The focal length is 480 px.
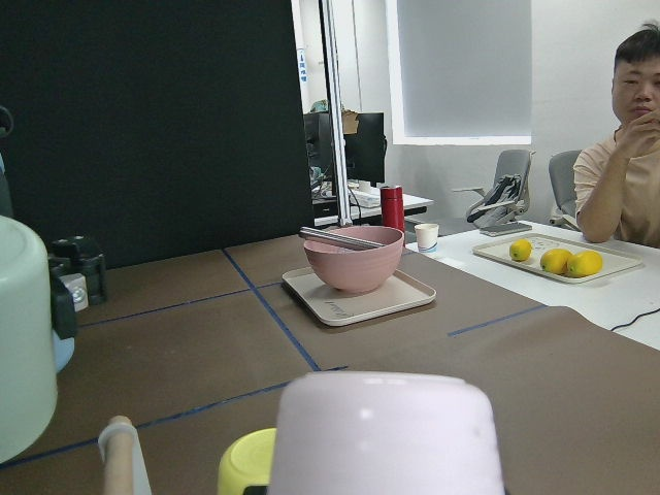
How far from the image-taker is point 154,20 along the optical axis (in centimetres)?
123.4

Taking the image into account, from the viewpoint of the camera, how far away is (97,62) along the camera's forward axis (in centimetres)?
120.2

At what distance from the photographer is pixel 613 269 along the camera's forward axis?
1.173 m

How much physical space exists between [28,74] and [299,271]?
819 millimetres

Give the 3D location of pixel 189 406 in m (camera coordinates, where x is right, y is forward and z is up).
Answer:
(-0.178, 0.598, -0.202)

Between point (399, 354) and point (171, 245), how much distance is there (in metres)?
0.880

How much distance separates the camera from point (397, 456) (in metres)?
0.107

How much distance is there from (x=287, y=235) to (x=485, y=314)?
819 mm

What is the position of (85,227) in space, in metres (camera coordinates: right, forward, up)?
(-0.649, 1.256, 0.049)

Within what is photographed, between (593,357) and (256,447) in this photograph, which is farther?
(593,357)

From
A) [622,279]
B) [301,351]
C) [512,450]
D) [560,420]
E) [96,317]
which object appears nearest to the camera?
[512,450]

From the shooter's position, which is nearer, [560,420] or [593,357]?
[560,420]

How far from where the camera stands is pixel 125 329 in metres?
0.860

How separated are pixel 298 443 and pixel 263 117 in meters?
1.359

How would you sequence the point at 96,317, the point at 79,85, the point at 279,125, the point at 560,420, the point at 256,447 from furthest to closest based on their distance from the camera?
the point at 279,125, the point at 79,85, the point at 96,317, the point at 560,420, the point at 256,447

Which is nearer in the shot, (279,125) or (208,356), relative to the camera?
(208,356)

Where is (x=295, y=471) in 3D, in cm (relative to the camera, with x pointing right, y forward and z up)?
(-0.9, 11.4, -5.4)

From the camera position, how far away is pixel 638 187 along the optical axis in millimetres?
1360

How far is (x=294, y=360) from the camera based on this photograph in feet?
2.259

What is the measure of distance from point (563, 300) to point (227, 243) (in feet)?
2.994

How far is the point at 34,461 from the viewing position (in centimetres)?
52.2

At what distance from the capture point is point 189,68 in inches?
50.76

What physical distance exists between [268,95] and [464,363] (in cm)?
102.7
